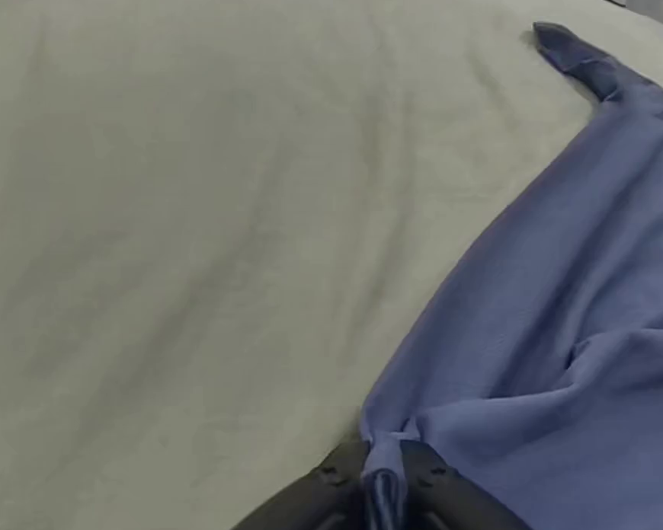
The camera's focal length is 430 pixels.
From where the picture was taken, the point at (x=412, y=284) is about 18.8cm away.
The straight-line distance between the point at (x=57, y=423) and the point at (x=49, y=444) is 0.9cm.
The camera sees the point at (x=596, y=488) at a depth of 13.1cm.
The point at (x=419, y=197) appears at a camera distance of 22.6cm.
The range from the camera to the point at (x=401, y=245) is 20.3cm.
